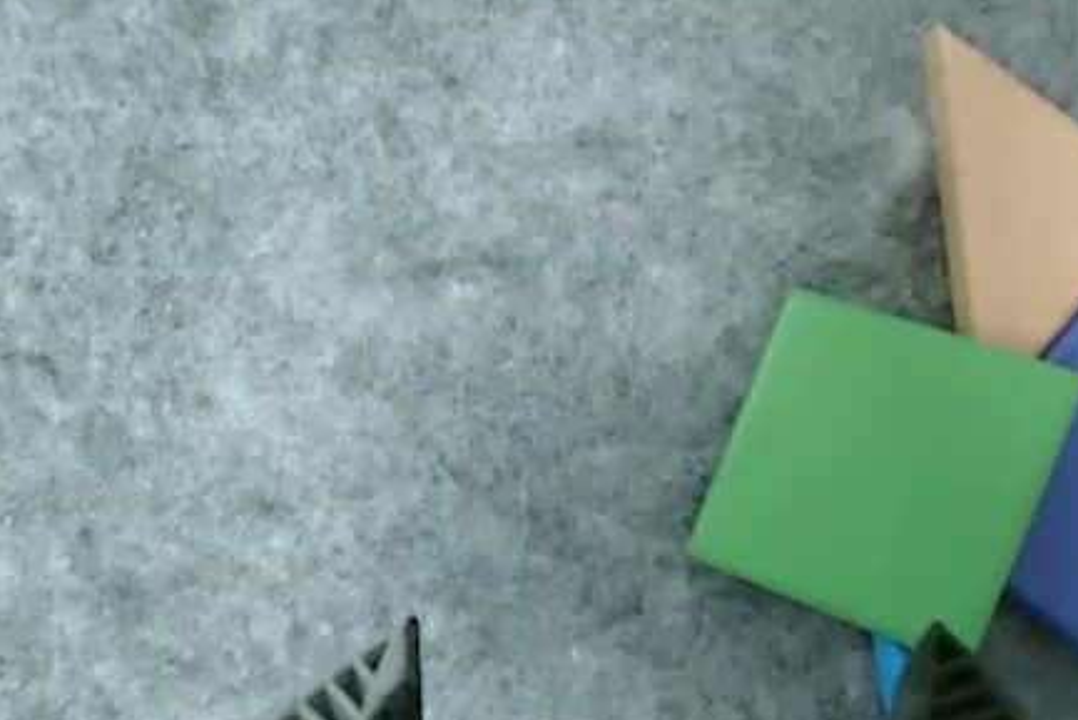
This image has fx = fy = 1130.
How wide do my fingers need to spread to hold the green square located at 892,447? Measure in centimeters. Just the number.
3.4
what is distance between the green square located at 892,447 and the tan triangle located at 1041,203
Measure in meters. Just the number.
0.035
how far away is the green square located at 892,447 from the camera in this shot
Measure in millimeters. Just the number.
129
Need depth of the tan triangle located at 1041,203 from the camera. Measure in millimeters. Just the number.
135
